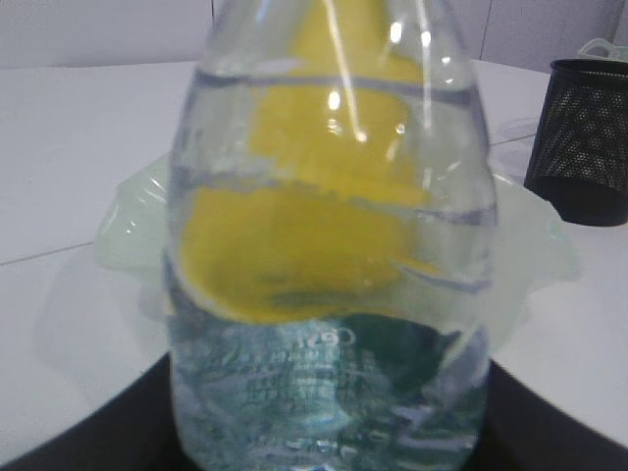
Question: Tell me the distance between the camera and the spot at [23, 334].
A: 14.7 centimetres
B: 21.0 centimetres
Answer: B

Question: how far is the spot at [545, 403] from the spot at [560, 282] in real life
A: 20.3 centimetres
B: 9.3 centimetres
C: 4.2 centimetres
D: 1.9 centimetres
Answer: A

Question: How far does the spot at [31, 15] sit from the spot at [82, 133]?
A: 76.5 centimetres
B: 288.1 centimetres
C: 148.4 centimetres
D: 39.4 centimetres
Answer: D

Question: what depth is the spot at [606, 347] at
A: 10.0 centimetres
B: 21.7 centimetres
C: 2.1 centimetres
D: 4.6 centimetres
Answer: B

